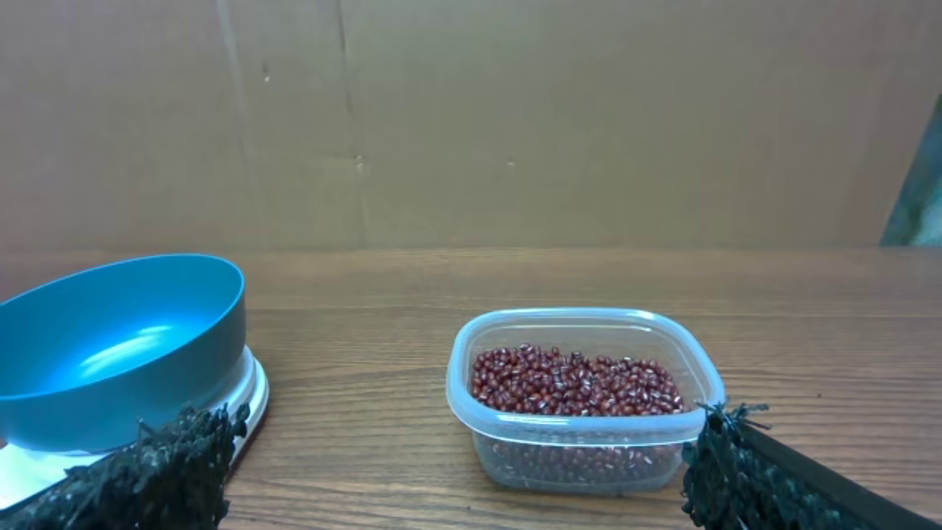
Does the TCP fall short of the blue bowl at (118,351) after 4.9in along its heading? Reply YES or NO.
YES

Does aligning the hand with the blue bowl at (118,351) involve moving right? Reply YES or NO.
NO

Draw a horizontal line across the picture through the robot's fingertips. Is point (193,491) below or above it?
below

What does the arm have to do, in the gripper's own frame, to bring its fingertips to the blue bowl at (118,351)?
10.7in to the left, then 5.7in down, then 9.1in forward

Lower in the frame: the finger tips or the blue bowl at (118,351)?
the finger tips

